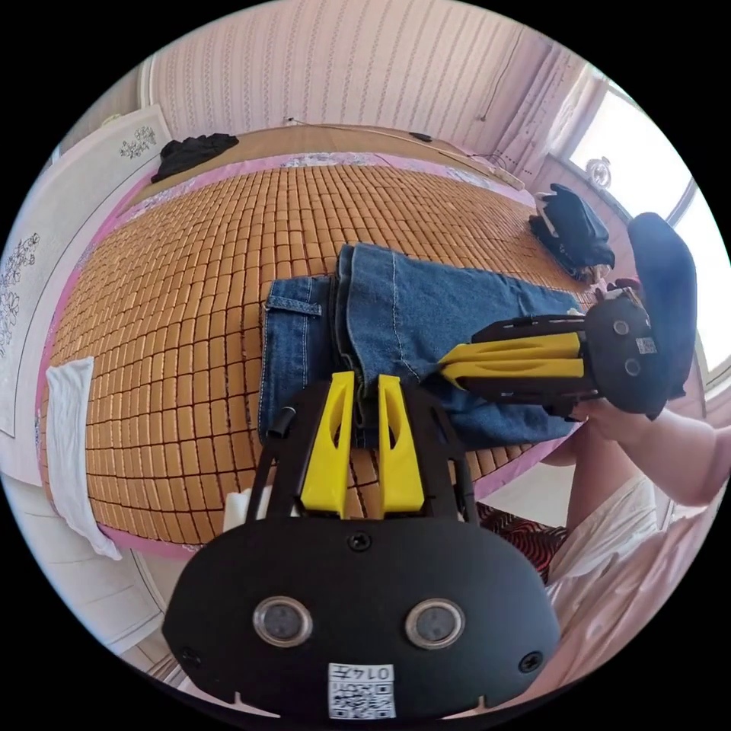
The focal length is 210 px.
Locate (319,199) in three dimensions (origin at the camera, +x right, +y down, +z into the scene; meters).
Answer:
(-0.109, -0.388, 0.382)

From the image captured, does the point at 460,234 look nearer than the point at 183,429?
No

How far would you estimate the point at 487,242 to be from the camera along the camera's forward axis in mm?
425

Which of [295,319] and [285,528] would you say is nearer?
[285,528]

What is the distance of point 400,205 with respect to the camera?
41.7 cm

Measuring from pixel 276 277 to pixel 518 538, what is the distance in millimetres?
653

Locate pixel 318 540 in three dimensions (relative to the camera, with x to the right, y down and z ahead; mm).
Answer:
(-13, 43, 45)

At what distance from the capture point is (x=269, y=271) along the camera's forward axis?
0.286 metres

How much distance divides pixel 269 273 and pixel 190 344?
0.505ft

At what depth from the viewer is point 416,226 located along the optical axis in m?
0.393

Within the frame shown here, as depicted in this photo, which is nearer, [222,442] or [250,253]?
[222,442]

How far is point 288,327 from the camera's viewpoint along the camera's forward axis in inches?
8.65

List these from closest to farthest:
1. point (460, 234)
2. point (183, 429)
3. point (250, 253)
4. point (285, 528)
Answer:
point (285, 528), point (183, 429), point (250, 253), point (460, 234)

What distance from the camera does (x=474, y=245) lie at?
0.410m

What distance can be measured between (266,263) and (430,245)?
0.310m

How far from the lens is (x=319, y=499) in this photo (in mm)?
61

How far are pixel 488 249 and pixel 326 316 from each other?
0.443m

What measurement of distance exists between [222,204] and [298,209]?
0.722 feet

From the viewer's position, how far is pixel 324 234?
0.336 m

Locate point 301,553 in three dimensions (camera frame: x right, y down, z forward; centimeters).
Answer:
(-1.7, 4.6, 4.2)

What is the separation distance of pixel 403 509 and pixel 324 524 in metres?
0.026

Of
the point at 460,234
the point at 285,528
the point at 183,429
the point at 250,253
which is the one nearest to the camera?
the point at 285,528

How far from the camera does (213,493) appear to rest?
0.583 feet
